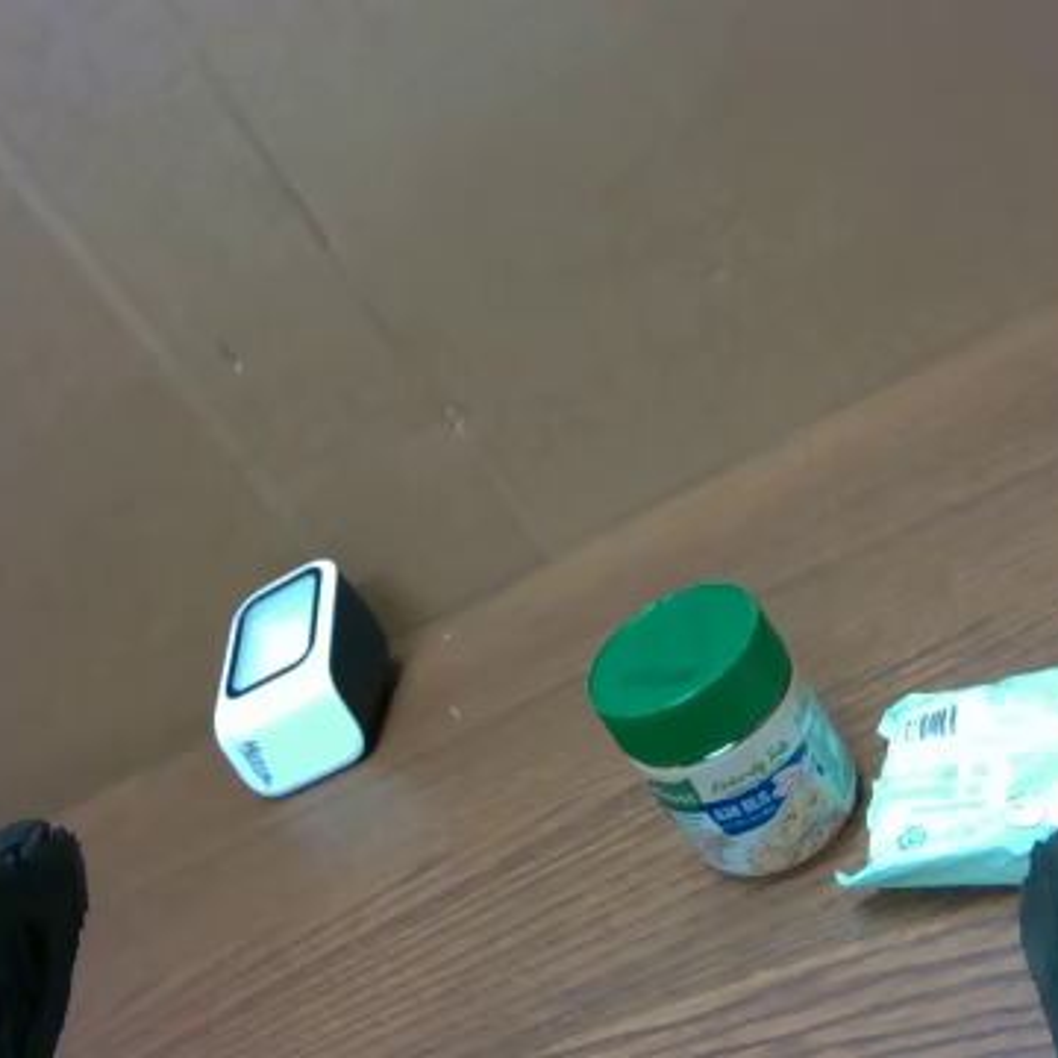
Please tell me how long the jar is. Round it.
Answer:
Along its longest axis, the jar measures 10 centimetres.
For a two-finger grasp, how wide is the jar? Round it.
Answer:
The real-world width of the jar is close to 6 centimetres.
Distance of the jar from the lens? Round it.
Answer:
Looking through the camera, the jar is about 30 centimetres away.
